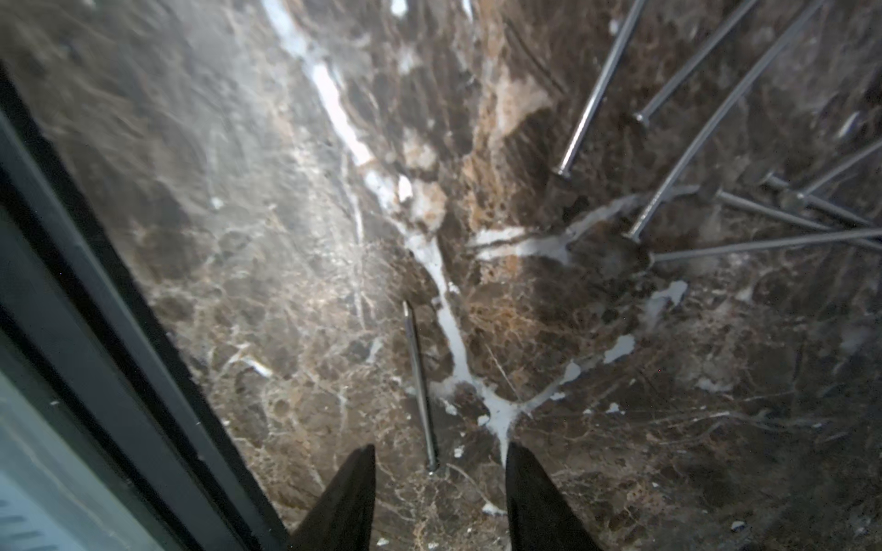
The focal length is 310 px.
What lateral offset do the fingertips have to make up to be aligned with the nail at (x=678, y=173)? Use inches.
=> right 2.6 in
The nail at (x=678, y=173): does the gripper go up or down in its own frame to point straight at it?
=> up
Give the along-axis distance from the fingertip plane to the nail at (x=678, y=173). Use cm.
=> 2.9 cm
